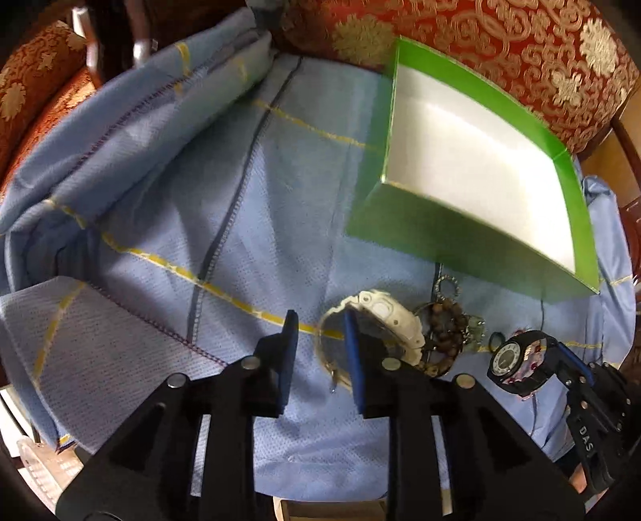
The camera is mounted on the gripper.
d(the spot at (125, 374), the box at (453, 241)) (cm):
21.6
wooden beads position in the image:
(445, 329)
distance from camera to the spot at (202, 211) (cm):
15.5
